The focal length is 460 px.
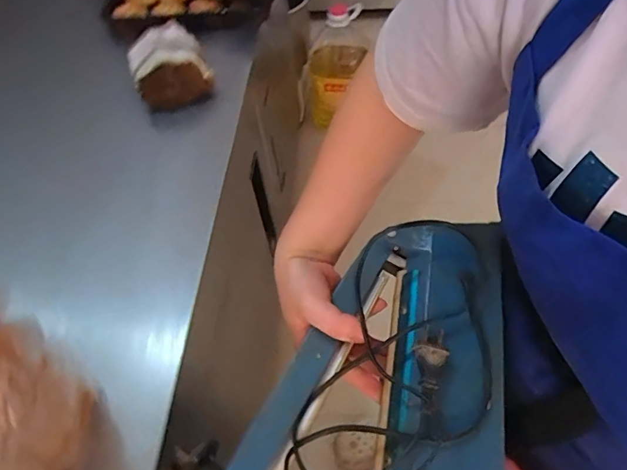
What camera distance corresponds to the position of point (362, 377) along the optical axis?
1.252ft

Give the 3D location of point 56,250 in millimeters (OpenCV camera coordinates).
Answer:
(-940, 57, 1729)

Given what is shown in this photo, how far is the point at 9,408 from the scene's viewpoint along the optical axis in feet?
1.263

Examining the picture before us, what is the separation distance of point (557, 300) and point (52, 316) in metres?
1.926

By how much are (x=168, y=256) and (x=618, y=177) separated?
1791mm

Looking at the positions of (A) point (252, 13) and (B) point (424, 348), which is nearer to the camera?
(B) point (424, 348)

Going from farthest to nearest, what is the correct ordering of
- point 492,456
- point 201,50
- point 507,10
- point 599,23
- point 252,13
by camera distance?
point 252,13, point 201,50, point 492,456, point 507,10, point 599,23

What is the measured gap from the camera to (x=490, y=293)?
383 mm

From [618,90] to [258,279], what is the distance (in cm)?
102.5

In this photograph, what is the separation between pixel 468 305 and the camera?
0.373 metres

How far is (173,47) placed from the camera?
0.909 metres

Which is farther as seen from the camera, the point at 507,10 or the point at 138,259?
the point at 138,259

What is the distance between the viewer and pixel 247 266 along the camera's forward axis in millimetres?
1129

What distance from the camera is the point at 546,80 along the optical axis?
0.724 ft

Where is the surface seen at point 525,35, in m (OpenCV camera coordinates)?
(0.113, -0.107, 0.242)

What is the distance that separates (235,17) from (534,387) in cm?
100.4

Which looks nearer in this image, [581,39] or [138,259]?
[581,39]

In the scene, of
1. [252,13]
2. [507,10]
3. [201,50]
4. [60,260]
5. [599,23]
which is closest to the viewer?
[599,23]

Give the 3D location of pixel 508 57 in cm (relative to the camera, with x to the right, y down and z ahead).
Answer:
(11.2, -10.1, 26.0)

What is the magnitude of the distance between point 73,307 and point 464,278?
1800mm

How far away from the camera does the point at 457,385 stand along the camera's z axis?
34.2cm

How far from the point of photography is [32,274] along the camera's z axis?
5.709 feet

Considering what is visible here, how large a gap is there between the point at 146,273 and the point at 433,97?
1.691 meters
